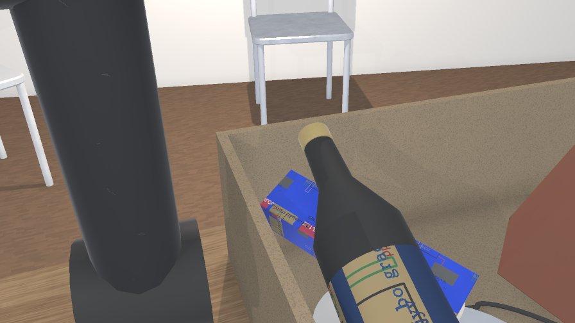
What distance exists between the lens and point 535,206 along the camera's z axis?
1.478 feet

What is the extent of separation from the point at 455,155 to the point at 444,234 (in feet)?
0.338

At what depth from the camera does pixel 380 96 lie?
275.0 centimetres

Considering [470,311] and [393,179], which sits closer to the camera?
[470,311]

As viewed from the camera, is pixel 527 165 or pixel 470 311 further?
pixel 527 165

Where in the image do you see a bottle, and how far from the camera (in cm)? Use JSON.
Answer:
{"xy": [367, 247], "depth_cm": 35.7}

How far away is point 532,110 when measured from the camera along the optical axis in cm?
65.5

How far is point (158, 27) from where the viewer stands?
2.770m

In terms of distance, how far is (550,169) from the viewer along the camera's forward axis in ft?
2.359

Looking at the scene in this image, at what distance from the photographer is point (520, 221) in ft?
1.516

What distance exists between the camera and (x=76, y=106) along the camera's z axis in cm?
26.9

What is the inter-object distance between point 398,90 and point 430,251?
97.54 inches

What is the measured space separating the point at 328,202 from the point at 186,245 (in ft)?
0.373

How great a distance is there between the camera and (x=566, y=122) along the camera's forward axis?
2.244 feet

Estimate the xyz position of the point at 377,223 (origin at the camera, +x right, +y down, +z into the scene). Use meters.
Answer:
(0.065, 0.045, 0.368)

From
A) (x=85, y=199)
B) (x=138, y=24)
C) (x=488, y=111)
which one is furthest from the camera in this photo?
(x=488, y=111)

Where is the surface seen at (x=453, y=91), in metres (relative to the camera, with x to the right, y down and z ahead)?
(0.911, -0.386, 2.790)

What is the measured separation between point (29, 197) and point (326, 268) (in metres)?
1.886
